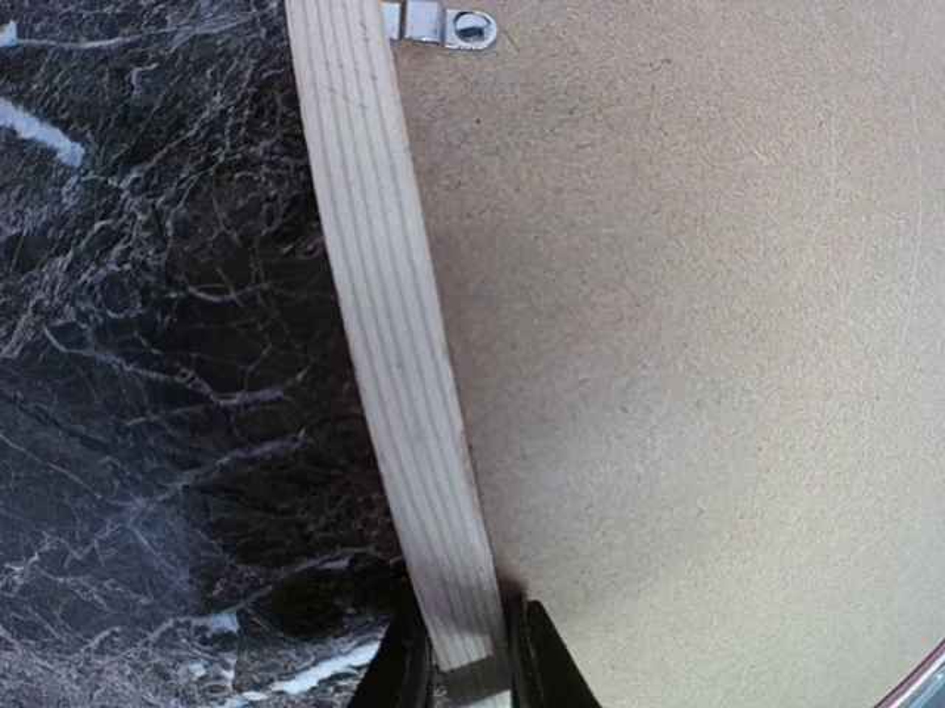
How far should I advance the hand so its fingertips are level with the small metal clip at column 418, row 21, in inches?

Roughly 1.3 inches.

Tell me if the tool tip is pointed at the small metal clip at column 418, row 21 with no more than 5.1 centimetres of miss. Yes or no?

No

